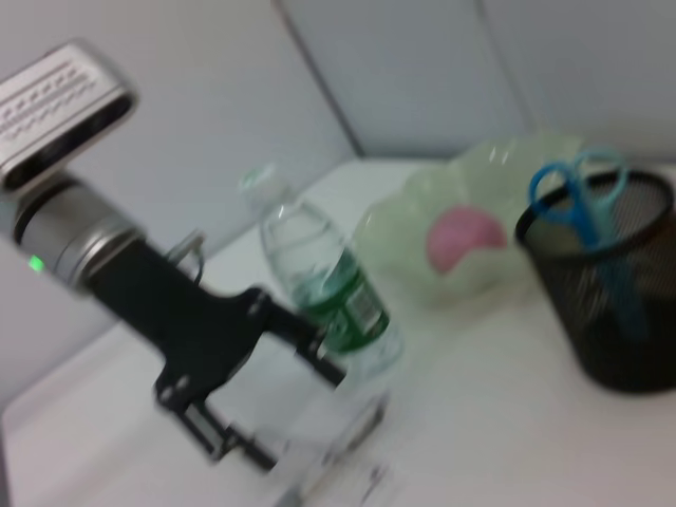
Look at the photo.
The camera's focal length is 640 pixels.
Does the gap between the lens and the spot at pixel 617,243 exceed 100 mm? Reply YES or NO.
YES
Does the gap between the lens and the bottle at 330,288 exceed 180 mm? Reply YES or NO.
YES
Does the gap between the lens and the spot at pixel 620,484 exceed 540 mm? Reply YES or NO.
NO
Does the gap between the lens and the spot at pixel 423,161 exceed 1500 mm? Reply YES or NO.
NO
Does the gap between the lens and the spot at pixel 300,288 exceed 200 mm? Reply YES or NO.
YES
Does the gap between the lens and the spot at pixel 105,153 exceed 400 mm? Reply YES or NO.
YES
